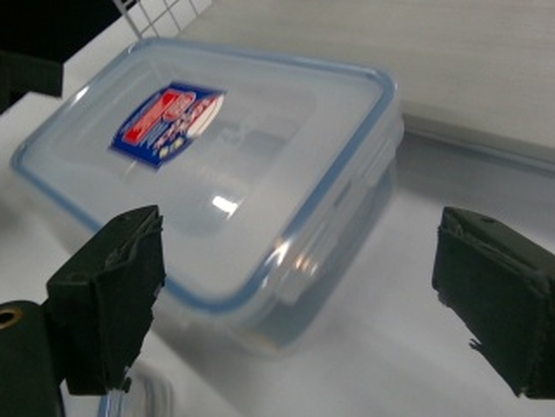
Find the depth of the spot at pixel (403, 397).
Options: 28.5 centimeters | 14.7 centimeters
14.7 centimeters
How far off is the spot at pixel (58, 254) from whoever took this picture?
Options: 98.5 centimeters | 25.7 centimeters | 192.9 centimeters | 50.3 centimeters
25.7 centimeters
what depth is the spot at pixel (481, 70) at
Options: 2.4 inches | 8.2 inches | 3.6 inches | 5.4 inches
8.2 inches
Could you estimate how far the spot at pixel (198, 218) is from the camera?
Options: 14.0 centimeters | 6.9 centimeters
14.0 centimeters
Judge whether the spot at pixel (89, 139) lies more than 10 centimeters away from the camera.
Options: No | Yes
Yes
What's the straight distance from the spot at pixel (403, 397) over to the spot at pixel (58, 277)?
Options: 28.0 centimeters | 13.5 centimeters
13.5 centimeters
